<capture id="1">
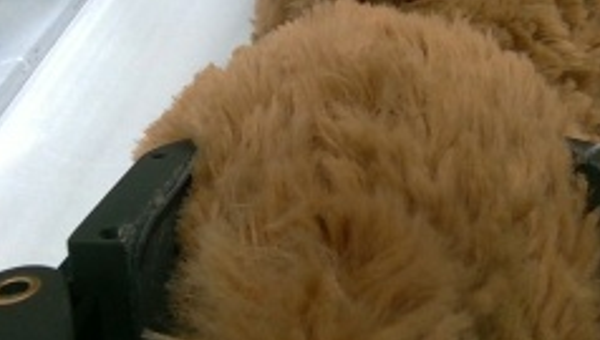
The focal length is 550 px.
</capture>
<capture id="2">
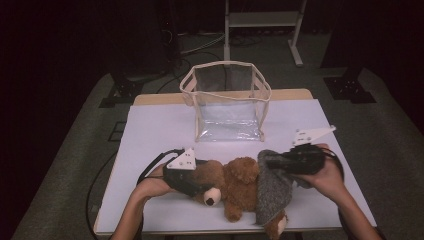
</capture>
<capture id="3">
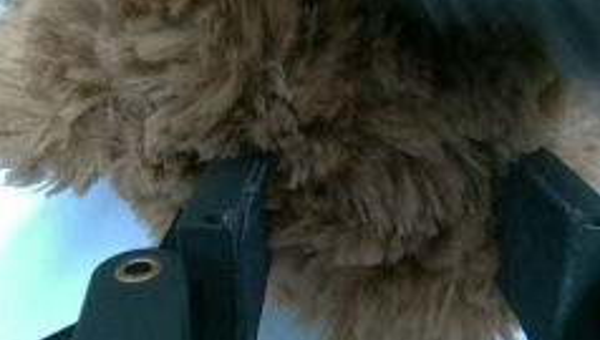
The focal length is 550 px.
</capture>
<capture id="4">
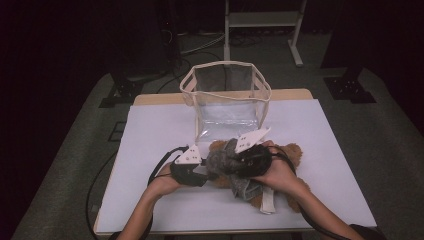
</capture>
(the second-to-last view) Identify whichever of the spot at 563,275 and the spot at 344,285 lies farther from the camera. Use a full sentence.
In terms of distance to the camera, between the spot at 563,275 and the spot at 344,285 the larger belongs to the spot at 344,285.

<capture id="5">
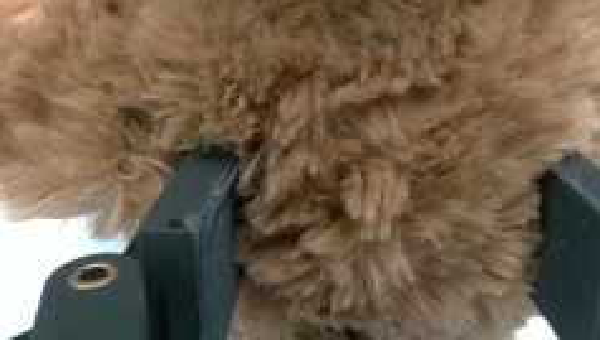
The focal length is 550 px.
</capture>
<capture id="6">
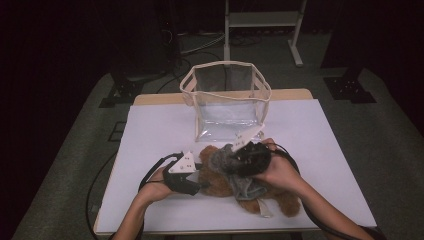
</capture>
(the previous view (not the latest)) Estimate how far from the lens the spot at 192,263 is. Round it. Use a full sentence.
From where the picture was taken, the spot at 192,263 is about 3 inches away.

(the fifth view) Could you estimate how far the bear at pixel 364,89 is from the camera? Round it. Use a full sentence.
The bear at pixel 364,89 lies at roughly 3 inches from the camera.

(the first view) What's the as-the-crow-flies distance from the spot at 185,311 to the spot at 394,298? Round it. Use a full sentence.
The 3D distance between the spot at 185,311 and the spot at 394,298 comes to 1 inch.

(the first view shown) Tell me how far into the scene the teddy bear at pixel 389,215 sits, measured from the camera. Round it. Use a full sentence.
The range from the camera to the teddy bear at pixel 389,215 is 3 inches.

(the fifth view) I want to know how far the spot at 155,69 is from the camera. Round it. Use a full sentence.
The spot at 155,69 appears at a camera distance of 3 inches.

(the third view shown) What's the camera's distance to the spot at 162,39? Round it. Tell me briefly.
The scene depth at the spot at 162,39 is 4 inches.

